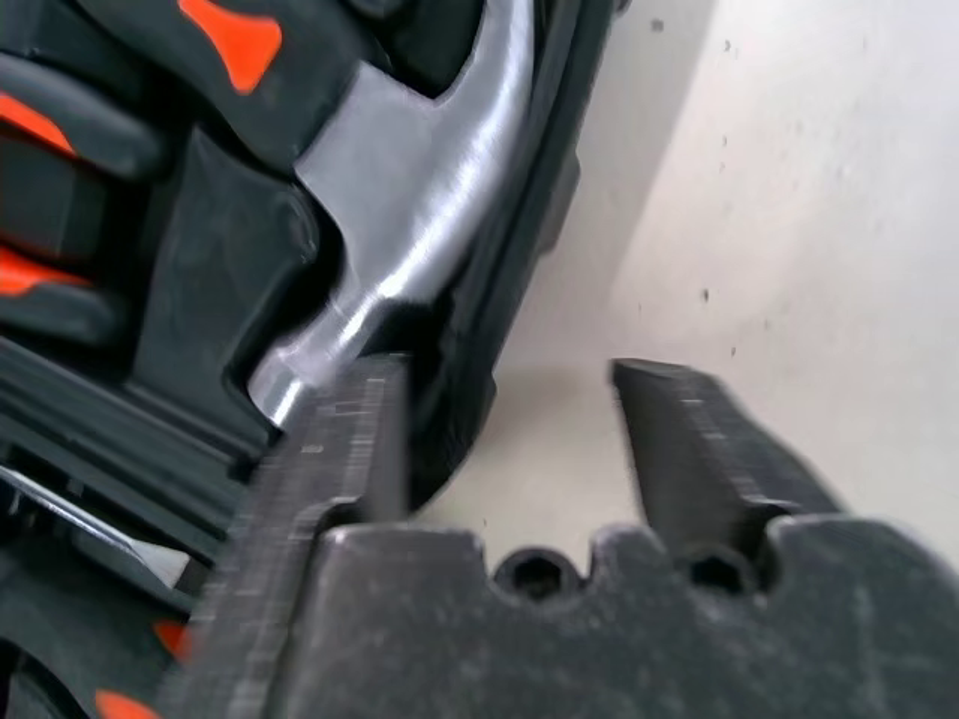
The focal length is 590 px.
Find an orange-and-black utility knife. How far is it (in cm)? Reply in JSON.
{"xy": [51, 303], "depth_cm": 12.2}
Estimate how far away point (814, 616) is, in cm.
4.9
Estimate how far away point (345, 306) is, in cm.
10.7
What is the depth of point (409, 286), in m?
0.104
